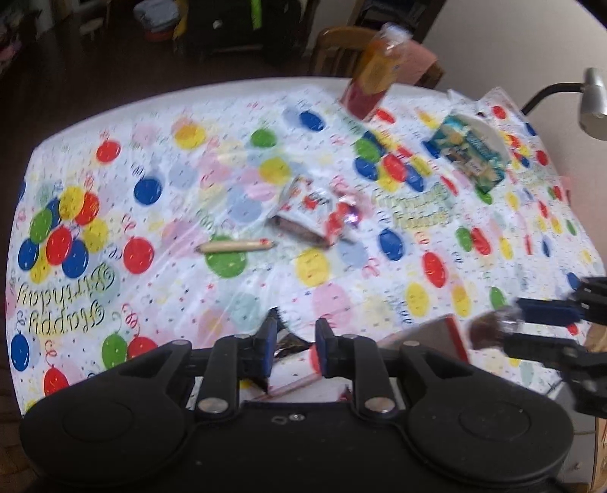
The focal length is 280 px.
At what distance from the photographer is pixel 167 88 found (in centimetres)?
134.6

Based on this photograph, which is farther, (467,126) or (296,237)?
(467,126)

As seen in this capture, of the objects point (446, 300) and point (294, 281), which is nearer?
point (294, 281)

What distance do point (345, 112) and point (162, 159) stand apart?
1.005ft

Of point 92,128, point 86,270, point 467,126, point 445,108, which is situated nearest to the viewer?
point 86,270

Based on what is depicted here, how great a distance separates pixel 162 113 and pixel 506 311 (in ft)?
1.62

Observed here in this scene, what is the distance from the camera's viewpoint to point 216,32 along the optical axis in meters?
1.21

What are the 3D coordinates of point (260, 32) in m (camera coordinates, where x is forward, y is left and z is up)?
(1.357, 0.236, 1.432)

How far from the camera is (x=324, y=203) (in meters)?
0.33

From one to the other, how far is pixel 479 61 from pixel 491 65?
0.06 metres

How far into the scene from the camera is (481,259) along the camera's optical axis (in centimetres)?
39.5

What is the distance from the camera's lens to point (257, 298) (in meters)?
0.30

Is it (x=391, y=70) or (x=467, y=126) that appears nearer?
(x=391, y=70)

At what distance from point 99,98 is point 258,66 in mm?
1078

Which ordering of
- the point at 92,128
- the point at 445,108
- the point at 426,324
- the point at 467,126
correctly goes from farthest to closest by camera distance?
the point at 445,108, the point at 467,126, the point at 92,128, the point at 426,324

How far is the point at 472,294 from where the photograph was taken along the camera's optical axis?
1.200 feet

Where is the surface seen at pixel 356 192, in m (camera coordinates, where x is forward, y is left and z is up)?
(0.382, -0.081, 0.091)

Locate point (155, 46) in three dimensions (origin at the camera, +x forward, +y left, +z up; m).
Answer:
(1.530, 1.112, 1.656)

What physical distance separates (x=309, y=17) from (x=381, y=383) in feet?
7.06

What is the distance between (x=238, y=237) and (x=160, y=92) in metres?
1.58

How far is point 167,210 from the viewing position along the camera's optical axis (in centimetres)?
31.2

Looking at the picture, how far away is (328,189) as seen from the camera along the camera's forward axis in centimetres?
34.3

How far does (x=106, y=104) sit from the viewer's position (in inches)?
47.94
